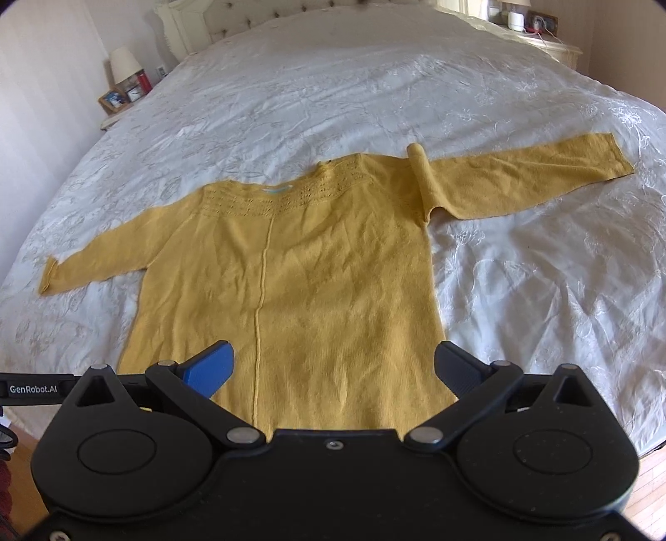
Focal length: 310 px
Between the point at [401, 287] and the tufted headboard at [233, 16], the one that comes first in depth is the point at [401, 287].
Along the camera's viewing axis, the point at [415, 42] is 84.8 centimetres out.
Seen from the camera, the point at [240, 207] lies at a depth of 45.1 centimetres.
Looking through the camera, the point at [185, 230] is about 44.7 centimetres away.
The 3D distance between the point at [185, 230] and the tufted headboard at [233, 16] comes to 160.0 centimetres.
